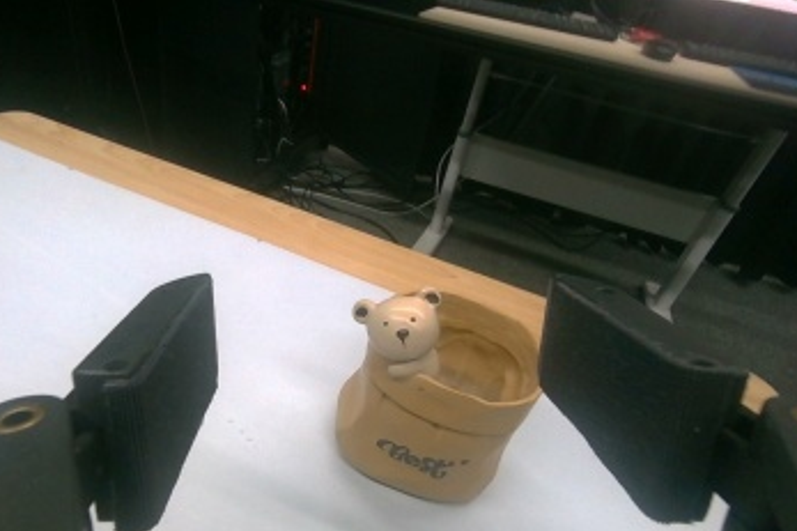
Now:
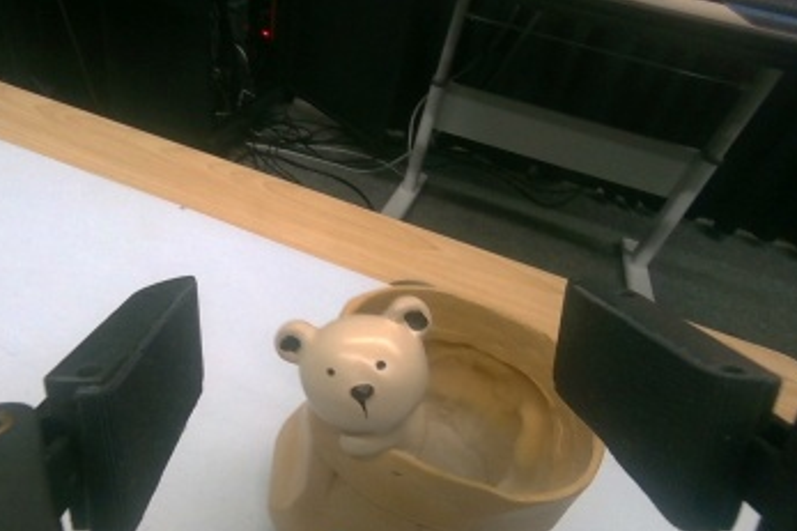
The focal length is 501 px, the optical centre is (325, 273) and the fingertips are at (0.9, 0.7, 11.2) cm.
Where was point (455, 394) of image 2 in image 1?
[462, 368]
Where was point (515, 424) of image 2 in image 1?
[500, 384]
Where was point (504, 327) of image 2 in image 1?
[494, 318]
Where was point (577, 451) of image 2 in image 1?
[533, 388]
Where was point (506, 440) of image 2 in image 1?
[495, 393]
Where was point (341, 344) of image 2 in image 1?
[391, 310]
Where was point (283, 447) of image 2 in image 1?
[345, 395]
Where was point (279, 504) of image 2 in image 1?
[344, 425]
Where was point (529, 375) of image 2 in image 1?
[510, 350]
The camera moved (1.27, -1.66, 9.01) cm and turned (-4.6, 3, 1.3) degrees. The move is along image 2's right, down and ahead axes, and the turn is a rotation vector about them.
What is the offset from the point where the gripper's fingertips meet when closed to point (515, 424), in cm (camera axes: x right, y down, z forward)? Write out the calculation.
In image 1: (500, 384)
Lens distortion: small
Corrected for the turn = (500, 384) rotated by (4.6, -3, -1.3) degrees = (471, 337)
Disparity in y = 337 - 424 = -87 px
Pixels from centre = 337 - 273 = 64 px
Depth = (focal length × move down - pixels from centre × move ahead) / disparity = (501 × (-1.66) - 64 × 9.01) / (-87) = (-831.66 - 576.64) / (-87) = -1408.3 / (-87) = 16.2 cm
Right of the camera = (x - centre x) × depth / focal length = (515 - 325) × 16.2 / 501 = 6.1 cm
Down from the camera = (y - centre y) × depth / focal length = (424 - 273) × 16.2 / 501 = 4.9 cm
Offset = (right, down, depth) - fingertips = (6.1, 4.9, 16.2) - (0.9, 0.7, 11.2) = (5.2, 4.2, 5.0) cm
Would the fingertips close on that exact spot? no
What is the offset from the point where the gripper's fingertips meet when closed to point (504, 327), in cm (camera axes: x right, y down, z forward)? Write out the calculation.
In image 1: (494, 318)
Lens distortion: small
Corrected for the turn = (494, 318) rotated by (4.6, -3, -1.3) degrees = (465, 274)
Disparity in y = 274 - 327 = -53 px
Pixels from centre = 274 - 273 = 1 px
Depth = (focal length × move down - pixels from centre × move ahead) / disparity = (501 × (-1.66) - 1 × 9.01) / (-53) = (-831.66 - 9.01) / (-53) = -840.67 / (-53) = 15.9 cm
Right of the camera = (x - centre x) × depth / focal length = (504 - 325) × 15.9 / 501 = 5.7 cm
Down from the camera = (y - centre y) × depth / focal length = (327 - 273) × 15.9 / 501 = 1.7 cm
Offset = (right, down, depth) - fingertips = (5.7, 1.7, 15.9) - (0.9, 0.7, 11.2) = (4.8, 1.0, 4.7) cm
Would the fingertips close on that exact spot? no
